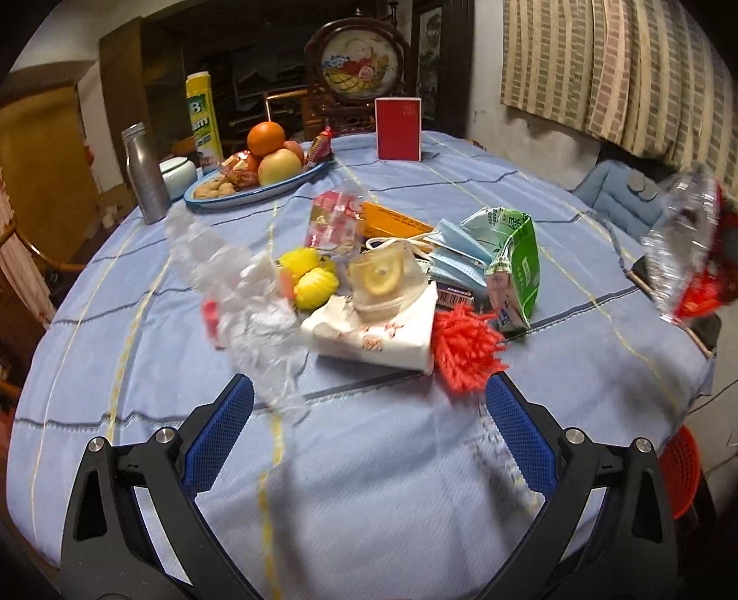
Q1. Need depth of the tablecloth at pixel (369, 485) from the camera. Measure in inches. Tell me briefly.
A1. The depth is 5.0 in.

